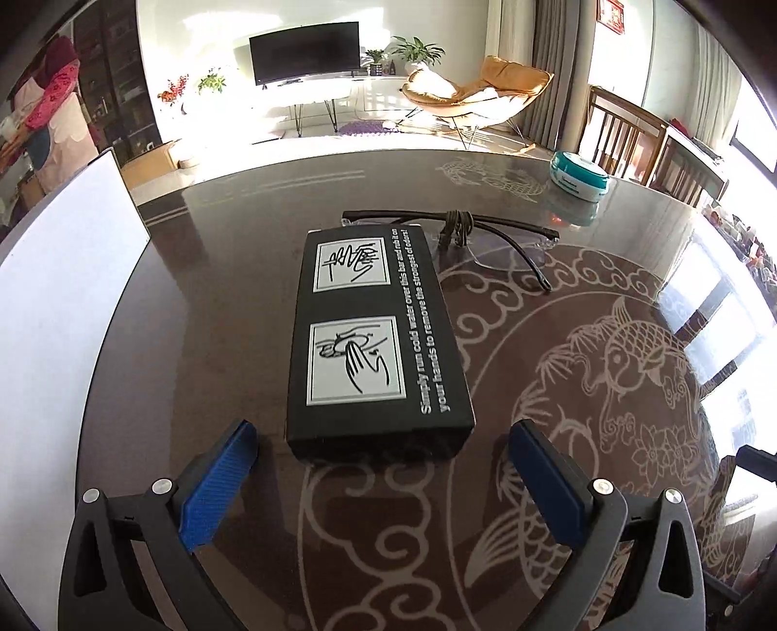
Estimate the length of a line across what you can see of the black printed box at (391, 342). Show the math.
True size ≈ 5.4 cm
Endpoints: (292, 344), (455, 341)
Apparent size = sqrt((455 - 292)^2 + (344 - 341)^2) = 163 px
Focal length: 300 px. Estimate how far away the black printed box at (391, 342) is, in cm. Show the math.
Depth = focal length * true size / apparent size = 300 * 5.4 / 163 = 9.9 cm
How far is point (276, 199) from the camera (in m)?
0.22
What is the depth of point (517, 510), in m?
0.09
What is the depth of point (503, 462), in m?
0.11
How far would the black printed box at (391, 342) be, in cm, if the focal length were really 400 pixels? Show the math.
Depth = focal length * true size / apparent size = 400 * 5.4 / 163 = 13.3 cm
